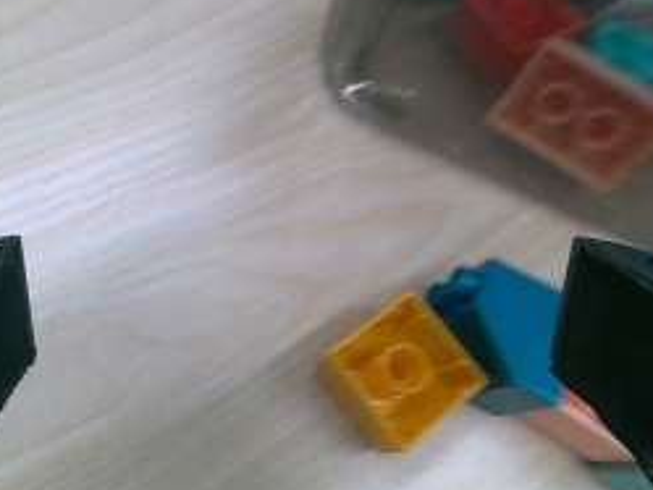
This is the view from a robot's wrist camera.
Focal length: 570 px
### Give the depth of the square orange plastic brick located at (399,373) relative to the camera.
The camera is 15.8cm from the square orange plastic brick located at (399,373).

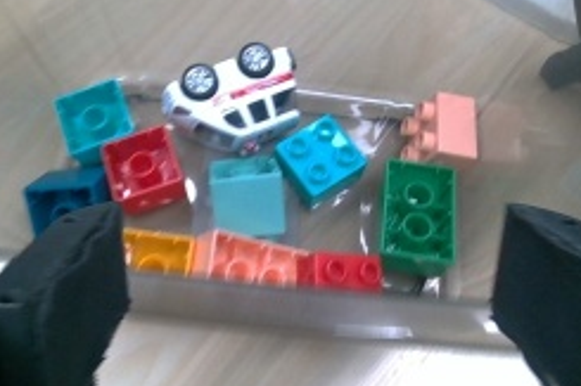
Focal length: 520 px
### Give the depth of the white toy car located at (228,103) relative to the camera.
The camera is 23.1cm from the white toy car located at (228,103).

